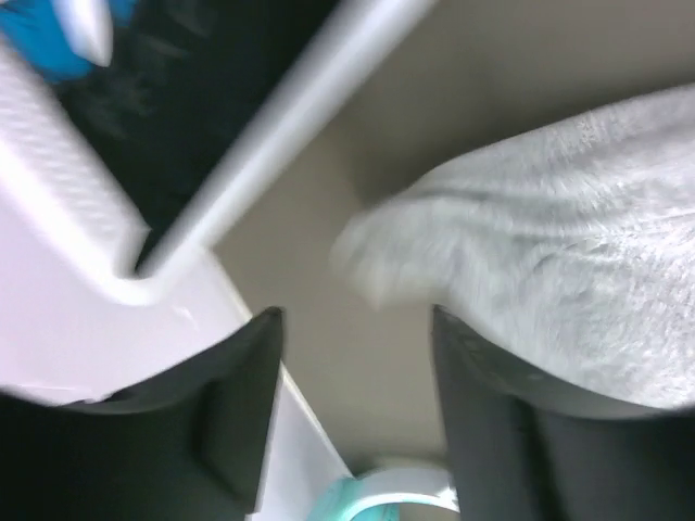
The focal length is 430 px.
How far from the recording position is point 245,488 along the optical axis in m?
0.10

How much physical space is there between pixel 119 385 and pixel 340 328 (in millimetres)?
180

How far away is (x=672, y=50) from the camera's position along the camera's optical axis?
0.18m

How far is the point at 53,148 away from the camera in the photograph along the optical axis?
0.26 m

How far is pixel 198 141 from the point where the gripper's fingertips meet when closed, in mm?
129

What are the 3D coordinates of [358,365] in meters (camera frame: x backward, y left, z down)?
(-0.332, -0.005, 0.081)

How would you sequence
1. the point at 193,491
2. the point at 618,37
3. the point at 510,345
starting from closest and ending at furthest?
the point at 193,491 → the point at 618,37 → the point at 510,345

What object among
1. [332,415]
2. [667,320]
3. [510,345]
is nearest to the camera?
[667,320]

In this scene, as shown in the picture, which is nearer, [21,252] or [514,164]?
[514,164]

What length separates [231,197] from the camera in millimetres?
179

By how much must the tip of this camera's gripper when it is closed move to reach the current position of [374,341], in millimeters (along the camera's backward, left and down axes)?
(-166, -15, 40)

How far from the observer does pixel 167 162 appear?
9.42 inches

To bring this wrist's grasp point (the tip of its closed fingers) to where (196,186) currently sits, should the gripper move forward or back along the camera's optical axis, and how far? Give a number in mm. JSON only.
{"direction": "forward", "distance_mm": 51}

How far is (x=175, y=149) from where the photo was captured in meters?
0.24

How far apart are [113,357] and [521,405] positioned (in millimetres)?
348

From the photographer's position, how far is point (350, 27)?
0.431 feet

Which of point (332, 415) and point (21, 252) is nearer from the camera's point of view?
point (21, 252)

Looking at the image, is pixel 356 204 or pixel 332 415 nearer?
pixel 356 204

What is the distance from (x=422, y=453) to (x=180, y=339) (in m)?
0.23

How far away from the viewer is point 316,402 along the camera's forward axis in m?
0.37

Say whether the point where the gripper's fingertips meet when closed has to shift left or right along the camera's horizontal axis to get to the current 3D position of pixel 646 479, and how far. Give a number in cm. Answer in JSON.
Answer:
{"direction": "right", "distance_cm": 2.8}

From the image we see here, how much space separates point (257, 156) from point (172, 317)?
0.27 metres

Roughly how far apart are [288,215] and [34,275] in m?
0.19

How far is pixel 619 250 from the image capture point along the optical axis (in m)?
0.22

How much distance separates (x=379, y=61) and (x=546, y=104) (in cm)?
9.2

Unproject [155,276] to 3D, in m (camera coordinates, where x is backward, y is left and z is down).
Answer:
(-0.220, 0.103, 0.008)

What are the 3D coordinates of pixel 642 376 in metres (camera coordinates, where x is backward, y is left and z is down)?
(-0.241, -0.166, 0.066)
